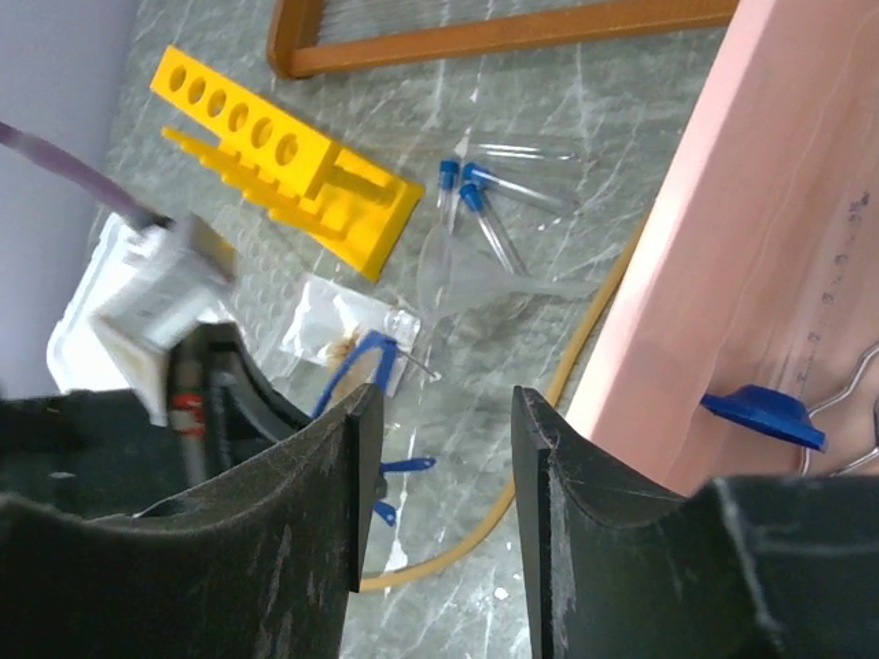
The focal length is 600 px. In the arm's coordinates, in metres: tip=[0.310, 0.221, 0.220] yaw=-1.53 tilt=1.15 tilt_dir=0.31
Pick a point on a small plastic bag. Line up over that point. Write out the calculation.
Small plastic bag: pixel (335, 312)
Going straight down, the gripper lands at: (657, 427)
Gap right in the picture ~ -0.217 m
Gap up in the picture ~ 0.086 m
Picture right, in the arm's axes = (cos(yaw), sin(yaw)) = (cos(-1.53), sin(-1.53)) = (0.041, -0.999)
Picture up, in the arm's axes = (-sin(yaw), cos(yaw)) = (0.999, 0.041)
Move = gap right * picture right + gap up * picture up = -0.217 * (0.041, -0.999) + 0.086 * (0.999, 0.041) = (0.077, 0.220) m
Target = tip + move = (0.310, 0.221) + (0.077, 0.220) = (0.387, 0.441) m
Distance to move = sqrt(0.077**2 + 0.220**2) = 0.233 m
Lined up already (within 0.02 m)? 0.233 >= 0.02, so no
